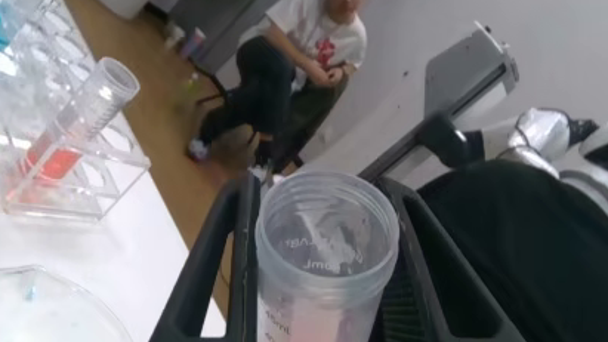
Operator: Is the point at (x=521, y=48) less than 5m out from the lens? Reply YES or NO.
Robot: YES
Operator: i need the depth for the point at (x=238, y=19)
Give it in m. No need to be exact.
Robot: It's about 3.3m away.
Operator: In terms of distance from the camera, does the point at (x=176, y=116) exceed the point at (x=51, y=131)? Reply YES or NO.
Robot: YES
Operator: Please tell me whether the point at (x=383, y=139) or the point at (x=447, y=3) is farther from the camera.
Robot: The point at (x=447, y=3), by depth.
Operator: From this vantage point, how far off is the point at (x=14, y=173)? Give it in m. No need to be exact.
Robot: It's 0.4m away.
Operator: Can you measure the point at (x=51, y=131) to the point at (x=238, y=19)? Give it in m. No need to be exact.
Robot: About 3.1m.
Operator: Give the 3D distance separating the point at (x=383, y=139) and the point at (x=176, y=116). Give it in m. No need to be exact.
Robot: Around 1.2m.
